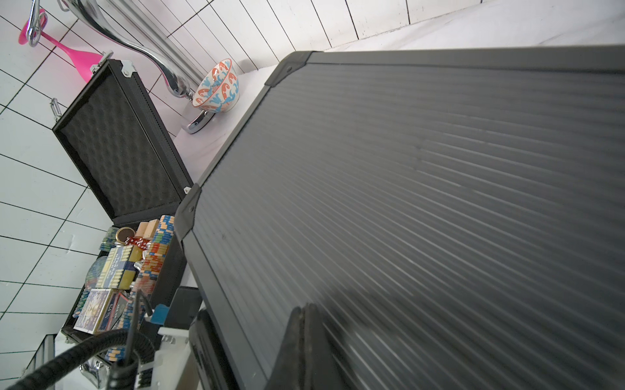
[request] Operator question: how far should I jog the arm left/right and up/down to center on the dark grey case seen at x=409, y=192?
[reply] Jog 0.046 meters right and 0.044 meters up.
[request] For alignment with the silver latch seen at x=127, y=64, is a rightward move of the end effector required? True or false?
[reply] False.
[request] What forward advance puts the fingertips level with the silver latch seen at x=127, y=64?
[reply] About 0.305 meters, forward only.
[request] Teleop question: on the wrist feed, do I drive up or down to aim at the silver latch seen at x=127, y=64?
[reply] Head up to aim at the silver latch seen at x=127, y=64.
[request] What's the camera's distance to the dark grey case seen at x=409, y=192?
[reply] It's roughly 0.101 meters from the lens.
